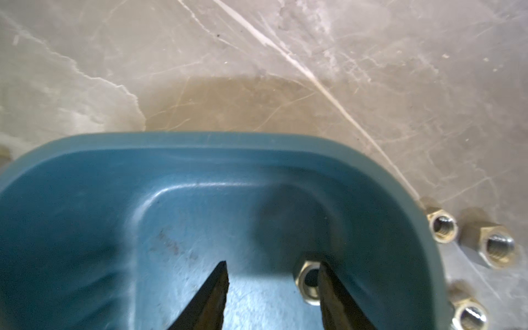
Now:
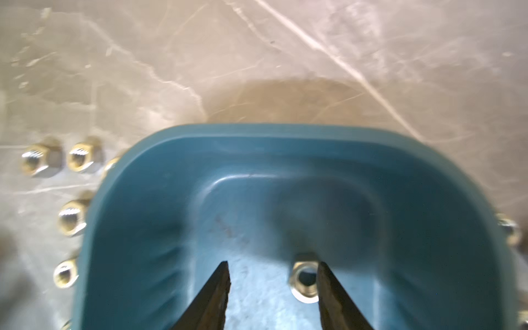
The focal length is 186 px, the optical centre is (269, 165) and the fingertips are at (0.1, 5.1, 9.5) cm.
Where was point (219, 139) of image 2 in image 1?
[146, 151]
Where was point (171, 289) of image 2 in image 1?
[104, 322]
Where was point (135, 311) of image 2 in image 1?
out of view
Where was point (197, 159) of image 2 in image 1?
[124, 172]
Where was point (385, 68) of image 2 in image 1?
[335, 66]
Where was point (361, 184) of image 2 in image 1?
[314, 189]
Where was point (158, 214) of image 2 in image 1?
[79, 238]
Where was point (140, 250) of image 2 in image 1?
[52, 285]
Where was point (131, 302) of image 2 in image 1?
out of view
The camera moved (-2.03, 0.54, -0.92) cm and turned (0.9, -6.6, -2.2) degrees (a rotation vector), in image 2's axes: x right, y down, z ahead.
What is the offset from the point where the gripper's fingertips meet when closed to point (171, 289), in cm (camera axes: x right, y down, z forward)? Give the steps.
In image 1: (104, 322)
Lens distortion: small
Corrected for the turn = (104, 322) rotated by (-0.9, 6.6, 2.2) degrees = (132, 307)
Disparity in x = 132 - 171 = -39 px
Pixels from centre = 132 - 269 = -137 px
Depth = (focal length × move right - pixels from centre × move ahead) / disparity = (186 × (-2.03) - (-137) × (-0.92)) / (-39) = (-377.58 - 126.04) / (-39) = -503.62 / (-39) = 12.9 cm
Right of the camera ≈ -6.8 cm
Down from the camera ≈ 8.0 cm
Offset = (right, down, depth) - fingertips = (-6.8, 8.0, 12.9) - (0.1, 5.1, 9.5) = (-6.9, 2.9, 3.4) cm
Between the fingers? no
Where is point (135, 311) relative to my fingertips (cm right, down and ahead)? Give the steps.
In image 1: out of view, so can't triangulate
Depth by eye ≈ 10.5 cm
Right of the camera ≈ -7.6 cm
Down from the camera ≈ 7.7 cm
Offset = (right, down, depth) - fingertips = (-7.6, 7.7, 10.5) - (0.1, 5.1, 9.5) = (-7.7, 2.6, 1.0) cm
Between the fingers? no
